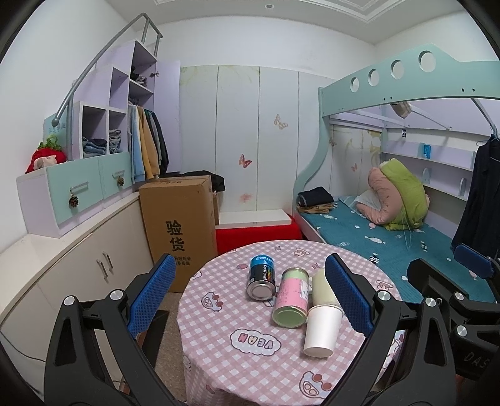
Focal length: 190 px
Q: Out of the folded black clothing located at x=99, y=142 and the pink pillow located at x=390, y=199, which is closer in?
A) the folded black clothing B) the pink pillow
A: A
